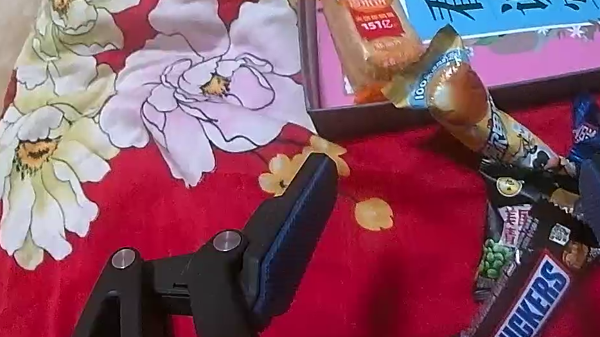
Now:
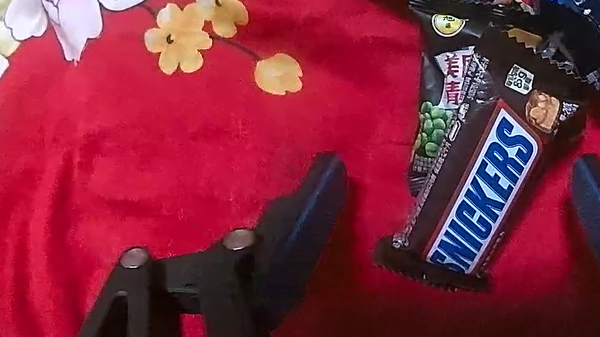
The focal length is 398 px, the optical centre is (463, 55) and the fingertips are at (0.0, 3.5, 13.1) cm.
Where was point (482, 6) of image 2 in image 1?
[535, 171]
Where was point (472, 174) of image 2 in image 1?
[522, 298]
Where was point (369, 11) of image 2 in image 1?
[444, 167]
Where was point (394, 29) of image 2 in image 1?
[465, 182]
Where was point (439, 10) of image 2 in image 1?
[502, 174]
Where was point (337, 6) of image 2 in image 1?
[420, 164]
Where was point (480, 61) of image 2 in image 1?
[532, 221]
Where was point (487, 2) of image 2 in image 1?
[539, 168]
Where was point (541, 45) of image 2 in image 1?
[579, 203]
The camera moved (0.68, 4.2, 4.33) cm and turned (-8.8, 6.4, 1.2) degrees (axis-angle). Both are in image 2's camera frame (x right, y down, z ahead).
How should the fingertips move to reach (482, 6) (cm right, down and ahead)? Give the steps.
Match in image 1: (535, 171)
Lens distortion: small
Without the rotation = (535, 171) rotated by (8.8, -6.4, -1.2) degrees = (490, 105)
Disparity in y = 105 - 6 = 99 px
Pixels from centre = 105 - 55 = 50 px
Depth = (focal length · move down - pixels from centre · move ahead) / disparity = (398 · 4.2 - 50 · 4.33) / 99 = (1671.6 - 216.5) / 99 = 1455.1 / 99 = 14.7 cm
Right of the camera = (x - centre x) · depth / focal length = (482 - 463) · 14.7 / 398 = 0.7 cm
Down from the camera = (y - centre y) · depth / focal length = (6 - 55) · 14.7 / 398 = -1.8 cm
Offset = (right, down, depth) - fingertips = (0.7, -1.8, 14.7) - (0.0, 3.5, 13.1) = (0.7, -5.3, 1.6) cm
Between the fingers? no
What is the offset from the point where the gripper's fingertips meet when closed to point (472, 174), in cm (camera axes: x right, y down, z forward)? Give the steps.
Match in image 1: (522, 298)
Lens distortion: too large to triangulate
Depth ≈ 11.3 cm
Right of the camera = (x - centre x) · depth / focal length = (472 - 463) · 11.3 / 398 = 0.3 cm
Down from the camera = (y - centre y) · depth / focal length = (174 - 55) · 11.3 / 398 = 3.4 cm
Offset = (right, down, depth) - fingertips = (0.3, 3.4, 11.3) - (0.0, 3.5, 13.1) = (0.3, -0.1, -1.8) cm
Between the fingers? yes
